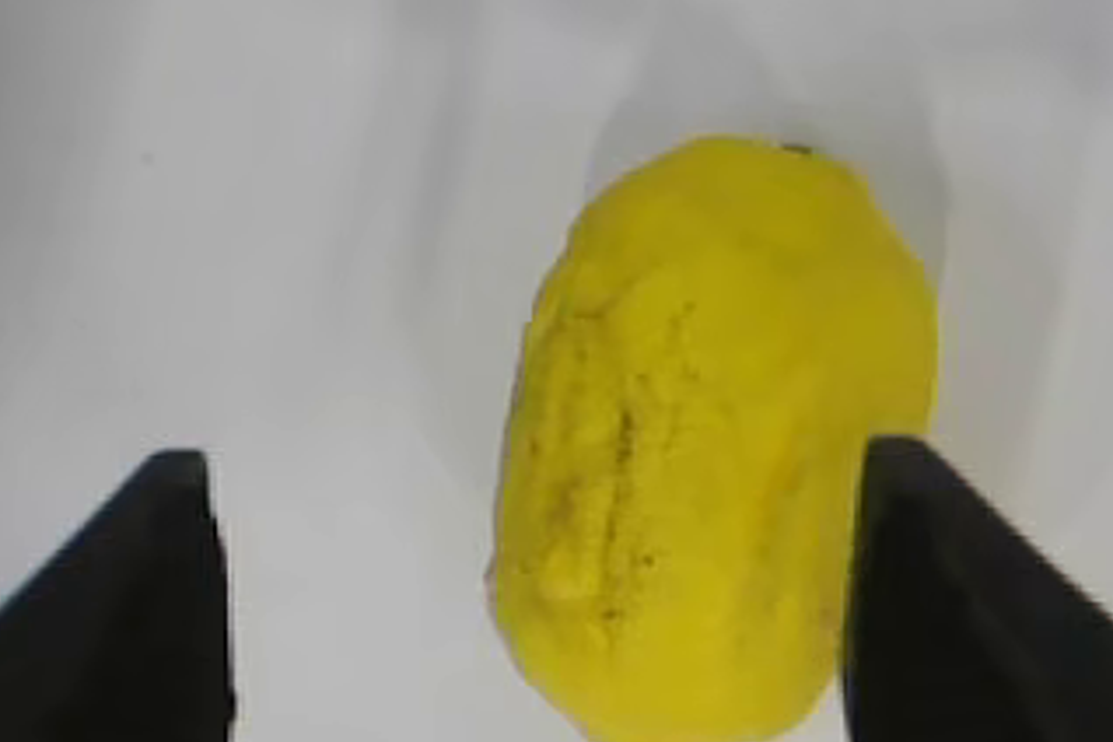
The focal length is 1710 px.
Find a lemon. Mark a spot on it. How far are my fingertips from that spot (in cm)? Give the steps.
Where the fingertips would meet: at (523, 562), depth ≈ 12.1 cm
Lemon: at (708, 442), depth ≈ 17.0 cm
Forward = object depth − fingertip depth = 17.0 − 12.1 = 4.9 cm
Right of the fingertips ≈ 1.8 cm
Down from the fingertips ≈ -0.2 cm
Distance = √(forward² + right² + down²) = √(4.9² + 1.8² + (-0.2)²) = 5.2 cm
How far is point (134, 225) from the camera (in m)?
0.240
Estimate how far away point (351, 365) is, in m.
0.229
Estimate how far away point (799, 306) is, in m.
0.172
